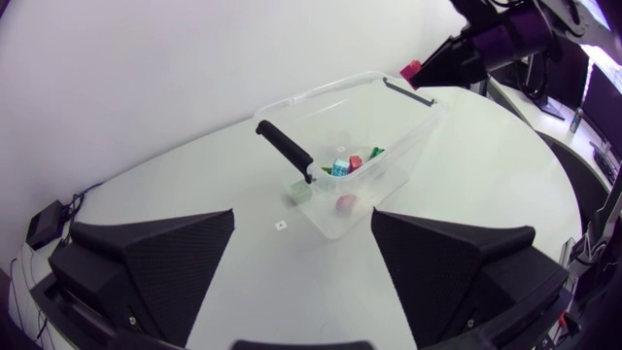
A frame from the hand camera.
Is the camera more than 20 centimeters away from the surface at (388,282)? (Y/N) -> Y.
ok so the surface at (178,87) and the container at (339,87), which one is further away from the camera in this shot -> The surface at (178,87).
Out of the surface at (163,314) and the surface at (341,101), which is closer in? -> The surface at (163,314).
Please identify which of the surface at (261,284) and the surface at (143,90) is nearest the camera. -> The surface at (261,284).
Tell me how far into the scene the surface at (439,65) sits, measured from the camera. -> 18.7 centimeters.
